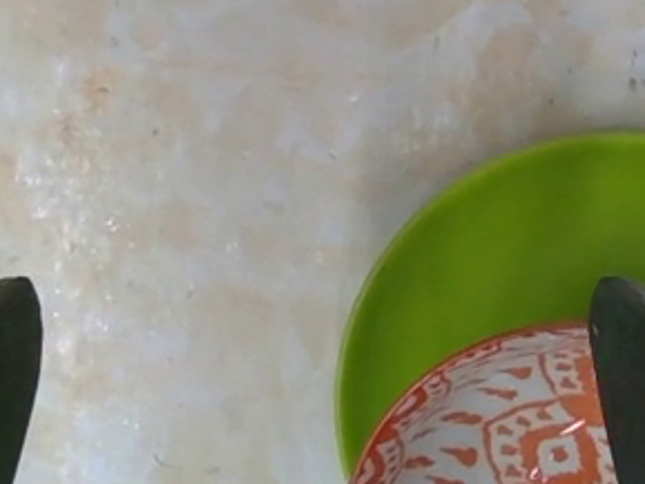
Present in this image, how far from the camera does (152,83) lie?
11.51 inches

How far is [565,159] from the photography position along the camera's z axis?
0.250 m

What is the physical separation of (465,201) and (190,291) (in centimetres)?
9.2

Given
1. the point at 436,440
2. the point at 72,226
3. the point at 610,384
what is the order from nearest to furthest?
the point at 610,384, the point at 436,440, the point at 72,226

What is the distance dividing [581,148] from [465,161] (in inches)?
1.40

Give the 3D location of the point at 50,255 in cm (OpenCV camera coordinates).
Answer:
(-8.6, 0.4, 31.0)

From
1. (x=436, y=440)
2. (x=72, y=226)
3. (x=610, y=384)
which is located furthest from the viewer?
(x=72, y=226)

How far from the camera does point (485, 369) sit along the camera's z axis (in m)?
0.236

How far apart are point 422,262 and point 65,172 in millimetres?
118

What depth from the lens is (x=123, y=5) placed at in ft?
0.955

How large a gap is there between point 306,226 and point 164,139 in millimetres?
52

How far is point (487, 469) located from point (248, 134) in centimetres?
11.6

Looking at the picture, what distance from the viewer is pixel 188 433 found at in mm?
306

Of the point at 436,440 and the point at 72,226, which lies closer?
the point at 436,440

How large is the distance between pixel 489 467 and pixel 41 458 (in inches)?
5.83

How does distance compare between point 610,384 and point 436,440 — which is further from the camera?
point 436,440

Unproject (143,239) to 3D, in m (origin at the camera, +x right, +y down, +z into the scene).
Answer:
(-0.055, -0.001, 0.301)

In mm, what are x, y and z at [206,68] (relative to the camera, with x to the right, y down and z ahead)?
(-35, -52, 287)

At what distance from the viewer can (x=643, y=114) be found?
25.8 cm

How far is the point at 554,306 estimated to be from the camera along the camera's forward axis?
0.266 m

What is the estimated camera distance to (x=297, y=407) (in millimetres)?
296

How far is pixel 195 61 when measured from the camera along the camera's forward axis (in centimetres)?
28.8
